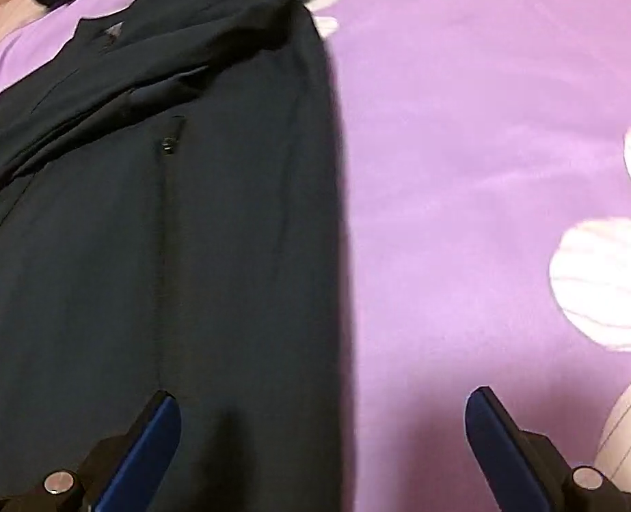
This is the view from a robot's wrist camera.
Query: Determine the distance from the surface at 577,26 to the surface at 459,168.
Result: 19.9cm
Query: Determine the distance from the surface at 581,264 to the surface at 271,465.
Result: 14.2cm
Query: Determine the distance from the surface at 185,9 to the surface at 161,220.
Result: 27.7cm
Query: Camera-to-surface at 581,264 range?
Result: About 14.8cm.
